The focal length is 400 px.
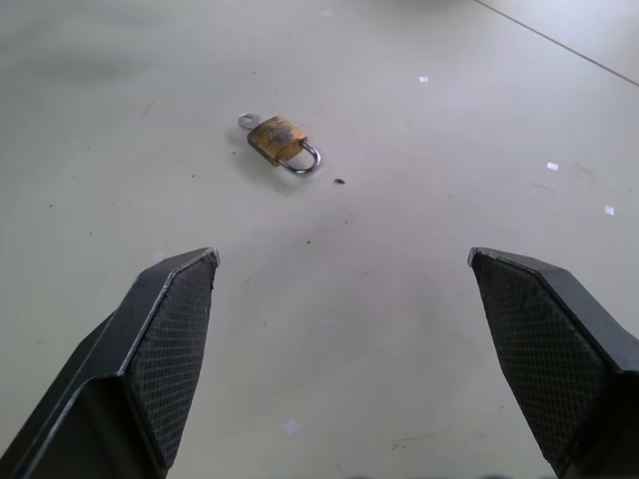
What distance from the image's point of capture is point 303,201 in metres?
0.183

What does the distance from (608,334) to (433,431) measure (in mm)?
55

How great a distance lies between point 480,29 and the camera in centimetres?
26.2

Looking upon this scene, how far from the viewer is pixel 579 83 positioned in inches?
8.95

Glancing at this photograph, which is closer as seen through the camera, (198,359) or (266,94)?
(198,359)

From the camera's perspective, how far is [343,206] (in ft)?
0.591

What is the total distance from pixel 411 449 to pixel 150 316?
0.254 feet

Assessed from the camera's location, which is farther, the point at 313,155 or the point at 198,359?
the point at 313,155

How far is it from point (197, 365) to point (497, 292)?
2.68 inches

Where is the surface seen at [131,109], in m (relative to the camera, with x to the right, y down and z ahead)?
(-0.104, -0.074, 0.223)

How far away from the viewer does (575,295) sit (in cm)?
6.9

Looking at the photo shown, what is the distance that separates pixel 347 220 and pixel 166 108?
12.9 centimetres

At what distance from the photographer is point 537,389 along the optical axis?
7.3 centimetres

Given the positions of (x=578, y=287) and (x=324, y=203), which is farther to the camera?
(x=324, y=203)

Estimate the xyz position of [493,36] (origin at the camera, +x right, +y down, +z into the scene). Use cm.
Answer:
(11.8, -13.4, 25.7)

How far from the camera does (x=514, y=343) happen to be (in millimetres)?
81

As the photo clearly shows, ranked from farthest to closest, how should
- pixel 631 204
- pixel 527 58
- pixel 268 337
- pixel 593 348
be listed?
pixel 527 58 > pixel 631 204 > pixel 268 337 > pixel 593 348

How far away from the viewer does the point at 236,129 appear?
8.34 inches

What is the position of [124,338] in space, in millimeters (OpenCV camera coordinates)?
(-30, 16, 61)

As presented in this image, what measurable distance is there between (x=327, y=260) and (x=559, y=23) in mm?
243

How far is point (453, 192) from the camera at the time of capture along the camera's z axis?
183mm

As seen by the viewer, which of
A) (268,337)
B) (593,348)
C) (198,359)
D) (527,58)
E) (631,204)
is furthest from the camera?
(527,58)
